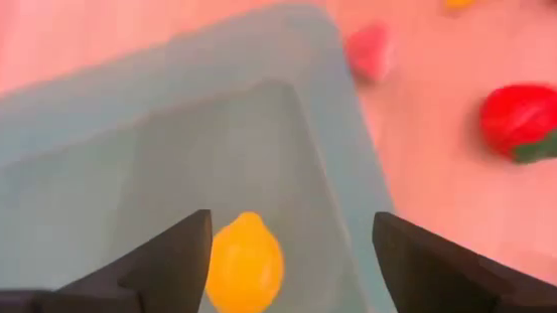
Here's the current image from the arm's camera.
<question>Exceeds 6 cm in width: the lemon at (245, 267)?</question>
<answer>No</answer>
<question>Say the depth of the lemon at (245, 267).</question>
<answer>156 mm</answer>
